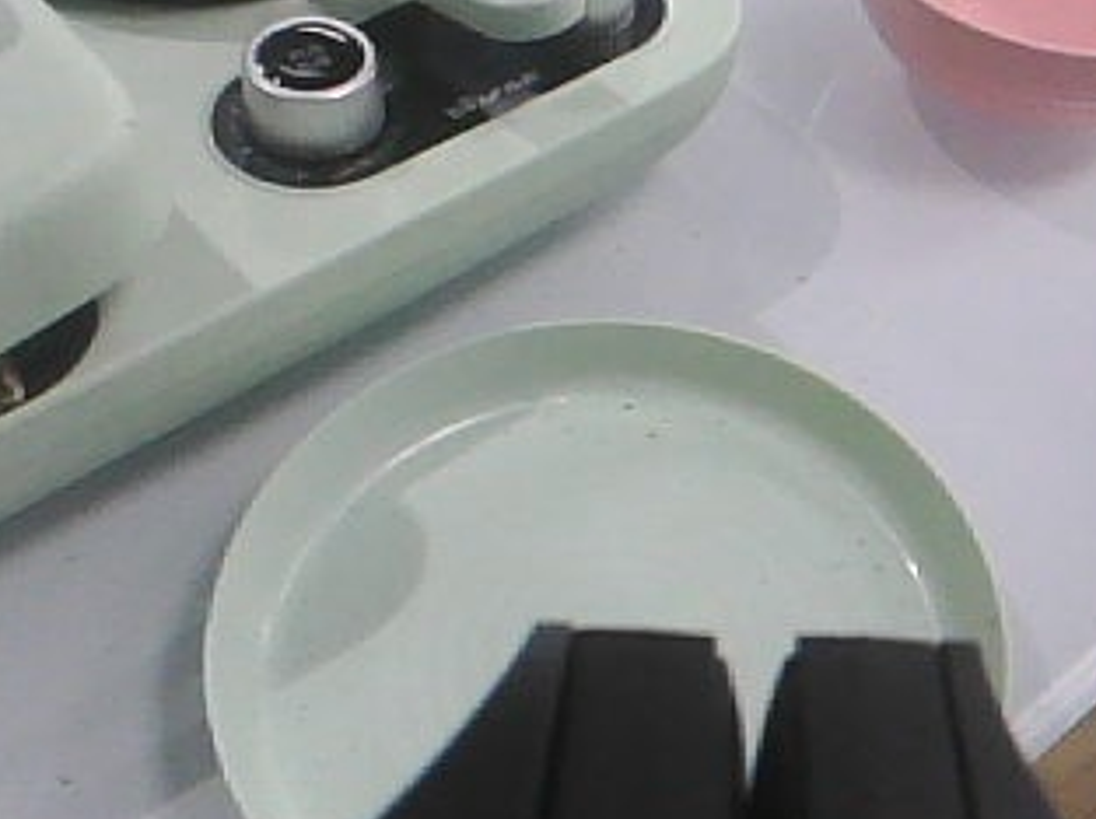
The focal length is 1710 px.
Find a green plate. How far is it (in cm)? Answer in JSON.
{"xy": [642, 477], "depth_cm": 44.7}
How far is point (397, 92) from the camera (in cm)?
44.6
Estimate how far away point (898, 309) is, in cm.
50.4
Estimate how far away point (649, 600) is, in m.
0.425
